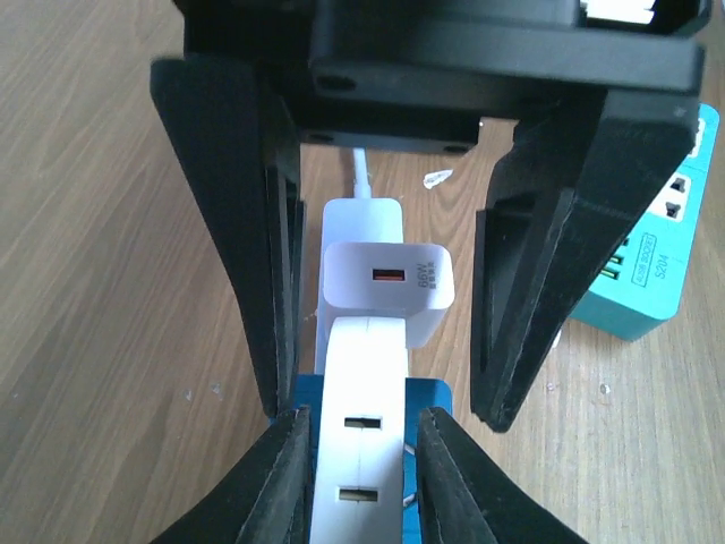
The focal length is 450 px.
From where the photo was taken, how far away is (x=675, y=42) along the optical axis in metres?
0.074

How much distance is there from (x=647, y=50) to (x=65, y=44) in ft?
1.425

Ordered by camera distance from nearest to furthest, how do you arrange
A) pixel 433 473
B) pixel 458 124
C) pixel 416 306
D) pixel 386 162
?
pixel 433 473, pixel 458 124, pixel 416 306, pixel 386 162

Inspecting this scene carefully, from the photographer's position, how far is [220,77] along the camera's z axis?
0.075 m

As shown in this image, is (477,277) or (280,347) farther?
(477,277)

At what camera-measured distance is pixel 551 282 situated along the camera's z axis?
0.090m

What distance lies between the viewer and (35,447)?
22.1 centimetres

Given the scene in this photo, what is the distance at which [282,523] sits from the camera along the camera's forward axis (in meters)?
0.073

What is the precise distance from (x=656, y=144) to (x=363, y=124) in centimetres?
6.9

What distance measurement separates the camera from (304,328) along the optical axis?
246 millimetres

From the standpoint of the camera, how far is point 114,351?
0.242m

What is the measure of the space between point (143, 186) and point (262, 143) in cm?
25.0

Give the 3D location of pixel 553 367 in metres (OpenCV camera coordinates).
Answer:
(0.101, 0.048, 0.232)

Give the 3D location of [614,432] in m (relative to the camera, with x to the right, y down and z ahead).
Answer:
(0.125, 0.077, 0.217)

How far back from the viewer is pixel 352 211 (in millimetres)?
241

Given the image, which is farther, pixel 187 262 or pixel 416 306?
pixel 187 262

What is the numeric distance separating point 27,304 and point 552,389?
297mm

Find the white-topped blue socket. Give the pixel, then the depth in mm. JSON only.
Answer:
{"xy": [365, 477], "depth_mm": 93}
